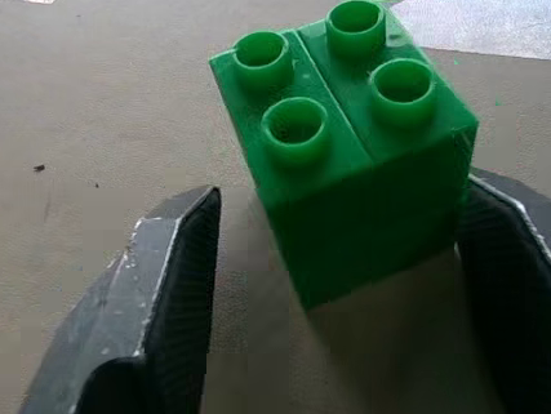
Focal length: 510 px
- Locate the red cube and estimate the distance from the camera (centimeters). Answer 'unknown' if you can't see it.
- unknown
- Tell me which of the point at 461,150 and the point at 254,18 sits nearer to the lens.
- That would be the point at 461,150.
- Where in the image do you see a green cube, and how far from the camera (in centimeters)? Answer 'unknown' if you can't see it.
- 347,142, 7.8 centimeters
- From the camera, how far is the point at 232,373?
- Looks like 9.3 centimeters.
